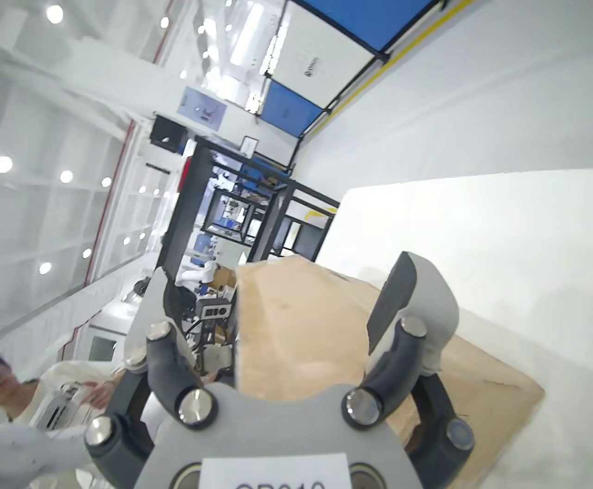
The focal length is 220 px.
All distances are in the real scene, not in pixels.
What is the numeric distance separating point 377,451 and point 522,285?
0.930 feet

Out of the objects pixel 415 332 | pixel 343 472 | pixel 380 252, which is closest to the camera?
pixel 343 472

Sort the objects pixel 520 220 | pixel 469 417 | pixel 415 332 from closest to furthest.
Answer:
pixel 415 332
pixel 469 417
pixel 520 220

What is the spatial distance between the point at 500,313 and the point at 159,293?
32.0 centimetres

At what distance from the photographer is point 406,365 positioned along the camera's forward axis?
0.207 feet

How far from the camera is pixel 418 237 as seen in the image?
0.375m

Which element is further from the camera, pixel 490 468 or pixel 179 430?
pixel 490 468

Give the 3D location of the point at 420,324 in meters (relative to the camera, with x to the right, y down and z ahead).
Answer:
(0.043, 0.026, 0.071)

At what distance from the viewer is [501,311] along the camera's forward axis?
0.746 ft

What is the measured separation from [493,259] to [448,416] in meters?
0.276

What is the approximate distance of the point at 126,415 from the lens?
6.4 cm

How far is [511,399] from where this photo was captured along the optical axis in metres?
0.157

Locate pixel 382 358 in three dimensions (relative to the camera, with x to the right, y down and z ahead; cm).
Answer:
(2.9, 3.5, 6.7)

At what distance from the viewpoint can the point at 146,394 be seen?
7.4cm

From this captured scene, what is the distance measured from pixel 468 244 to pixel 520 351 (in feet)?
0.454

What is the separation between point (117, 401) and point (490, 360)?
0.291 m

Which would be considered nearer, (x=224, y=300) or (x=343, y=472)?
(x=343, y=472)

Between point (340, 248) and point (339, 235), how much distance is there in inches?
1.86

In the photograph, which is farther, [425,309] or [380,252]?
[380,252]

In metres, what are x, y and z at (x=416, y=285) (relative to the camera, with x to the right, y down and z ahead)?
(0.045, 0.015, 0.078)

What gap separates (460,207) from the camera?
0.316m

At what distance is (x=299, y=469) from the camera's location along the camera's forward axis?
45 mm

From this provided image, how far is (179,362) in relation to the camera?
0.226ft
